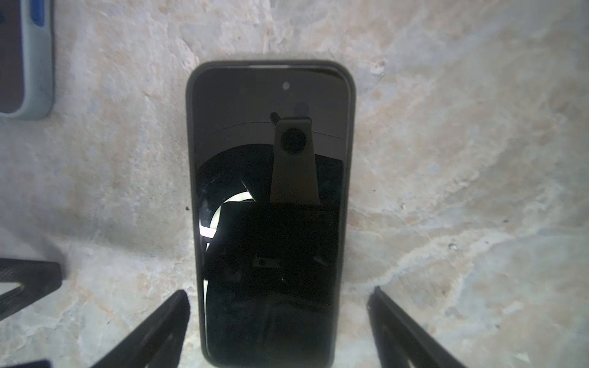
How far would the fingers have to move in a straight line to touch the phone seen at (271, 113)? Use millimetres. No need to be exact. About 83 millimetres
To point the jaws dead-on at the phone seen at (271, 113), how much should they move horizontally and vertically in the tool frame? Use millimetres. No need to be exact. Left by 2 millimetres and up by 72 millimetres
